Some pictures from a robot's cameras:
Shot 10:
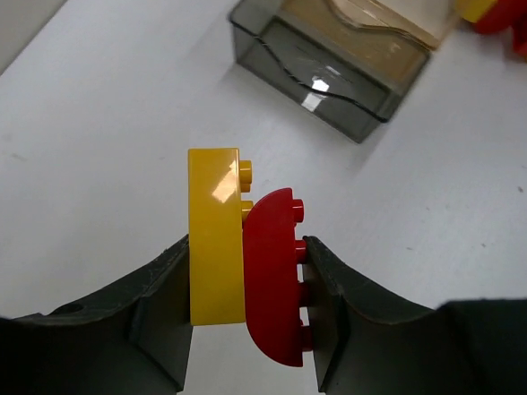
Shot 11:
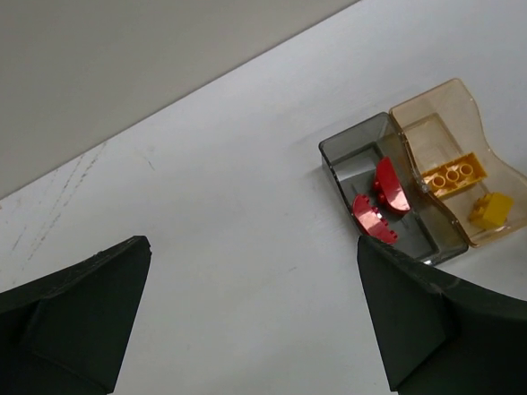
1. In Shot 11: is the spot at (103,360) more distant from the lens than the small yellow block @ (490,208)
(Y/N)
N.
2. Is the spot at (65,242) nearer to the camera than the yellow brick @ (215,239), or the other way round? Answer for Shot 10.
The yellow brick @ (215,239).
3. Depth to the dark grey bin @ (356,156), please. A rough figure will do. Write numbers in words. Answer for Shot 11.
Seventeen inches.
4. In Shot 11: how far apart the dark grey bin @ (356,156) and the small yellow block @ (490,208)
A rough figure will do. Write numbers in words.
Six inches.
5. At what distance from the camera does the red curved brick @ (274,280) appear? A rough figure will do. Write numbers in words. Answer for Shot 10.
Five inches.
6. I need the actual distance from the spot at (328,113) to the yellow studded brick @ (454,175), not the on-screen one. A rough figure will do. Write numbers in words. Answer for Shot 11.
Six inches.
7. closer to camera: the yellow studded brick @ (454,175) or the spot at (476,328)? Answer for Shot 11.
The spot at (476,328).
